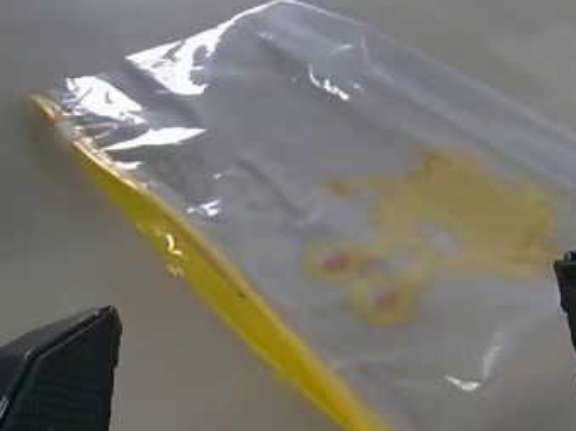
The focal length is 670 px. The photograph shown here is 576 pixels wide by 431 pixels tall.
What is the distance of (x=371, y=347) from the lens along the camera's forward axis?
18.5 centimetres

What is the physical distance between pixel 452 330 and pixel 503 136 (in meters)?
0.10

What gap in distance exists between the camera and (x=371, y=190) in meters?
0.24

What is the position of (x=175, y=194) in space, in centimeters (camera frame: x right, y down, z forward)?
(-3.9, -0.7, 23.6)

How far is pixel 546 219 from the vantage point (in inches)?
9.05

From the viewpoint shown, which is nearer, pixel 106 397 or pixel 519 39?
pixel 106 397

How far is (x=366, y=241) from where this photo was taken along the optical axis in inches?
8.66

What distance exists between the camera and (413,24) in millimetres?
327

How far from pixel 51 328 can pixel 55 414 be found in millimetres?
18

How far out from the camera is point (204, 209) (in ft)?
0.75

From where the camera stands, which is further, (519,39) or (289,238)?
(519,39)

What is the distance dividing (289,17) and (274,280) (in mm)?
165

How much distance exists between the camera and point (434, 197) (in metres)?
0.24

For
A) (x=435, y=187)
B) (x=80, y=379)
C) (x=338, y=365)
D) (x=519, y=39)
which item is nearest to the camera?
(x=80, y=379)

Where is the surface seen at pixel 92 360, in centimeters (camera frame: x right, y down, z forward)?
(-2.7, 2.0, 9.2)

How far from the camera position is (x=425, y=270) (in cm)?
21.0

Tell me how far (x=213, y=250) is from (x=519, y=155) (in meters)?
0.13

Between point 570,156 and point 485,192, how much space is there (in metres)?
0.04

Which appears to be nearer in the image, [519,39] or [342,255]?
[342,255]

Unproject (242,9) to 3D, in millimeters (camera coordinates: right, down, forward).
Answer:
(-22, -101, 333)

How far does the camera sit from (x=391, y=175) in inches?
9.69

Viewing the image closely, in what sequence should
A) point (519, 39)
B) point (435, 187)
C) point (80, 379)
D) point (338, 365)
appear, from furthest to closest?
point (519, 39) → point (435, 187) → point (338, 365) → point (80, 379)

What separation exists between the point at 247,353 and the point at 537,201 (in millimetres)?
119
